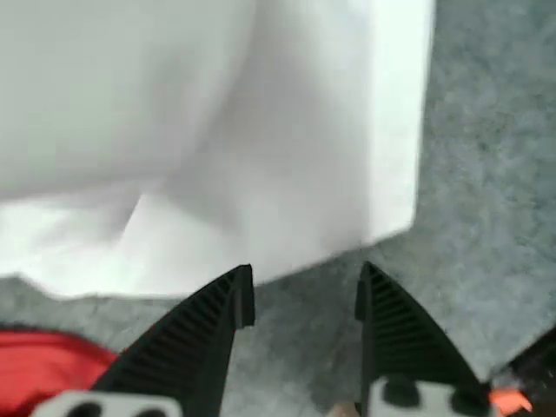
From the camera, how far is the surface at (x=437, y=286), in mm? 156
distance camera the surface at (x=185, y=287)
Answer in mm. 157
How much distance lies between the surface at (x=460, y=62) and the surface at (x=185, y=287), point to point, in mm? 121
